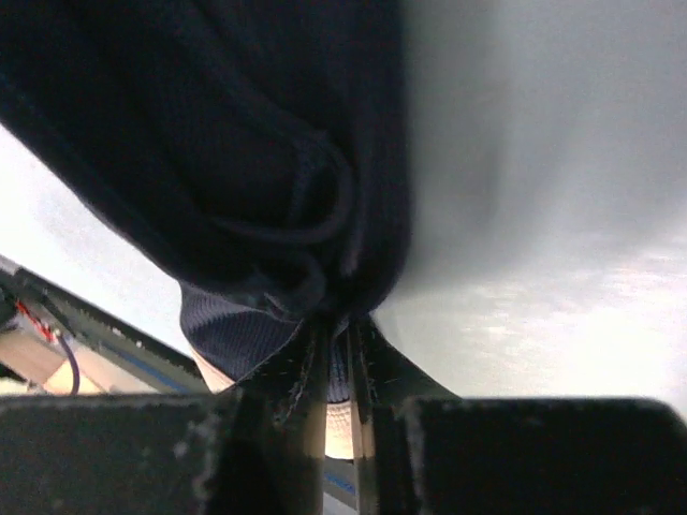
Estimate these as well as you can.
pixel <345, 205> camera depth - 4 inches
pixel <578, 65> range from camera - 3 inches
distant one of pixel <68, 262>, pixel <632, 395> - pixel <68, 262>
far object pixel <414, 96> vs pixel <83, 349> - pixel <83, 349>
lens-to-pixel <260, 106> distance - 4 inches
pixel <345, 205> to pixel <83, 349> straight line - 22 inches
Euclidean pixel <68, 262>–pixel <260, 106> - 10 inches
